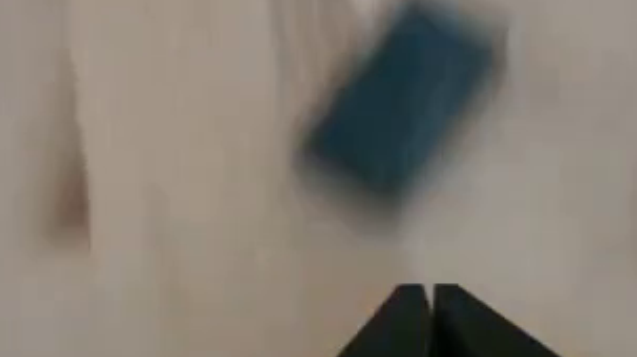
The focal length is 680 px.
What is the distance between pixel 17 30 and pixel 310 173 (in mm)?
115

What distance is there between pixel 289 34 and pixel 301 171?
45 millimetres

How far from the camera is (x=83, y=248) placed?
0.726 ft

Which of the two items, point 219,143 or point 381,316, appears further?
point 219,143

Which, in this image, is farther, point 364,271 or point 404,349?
point 364,271

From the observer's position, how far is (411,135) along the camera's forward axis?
7.41 inches

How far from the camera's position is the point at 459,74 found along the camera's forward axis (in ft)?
0.620

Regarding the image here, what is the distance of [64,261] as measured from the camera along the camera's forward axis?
8.74 inches

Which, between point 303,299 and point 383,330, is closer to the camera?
point 383,330

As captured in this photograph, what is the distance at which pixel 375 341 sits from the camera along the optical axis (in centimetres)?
8.1

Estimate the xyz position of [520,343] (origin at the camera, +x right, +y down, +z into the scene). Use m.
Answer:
(0.024, 0.020, 0.079)

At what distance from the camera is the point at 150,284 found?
21.5cm

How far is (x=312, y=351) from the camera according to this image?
0.660ft

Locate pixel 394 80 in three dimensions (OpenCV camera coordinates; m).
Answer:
(0.022, -0.028, 0.192)

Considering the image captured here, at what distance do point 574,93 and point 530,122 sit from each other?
1.6cm

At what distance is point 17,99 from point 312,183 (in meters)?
0.106

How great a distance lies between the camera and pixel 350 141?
19.2cm
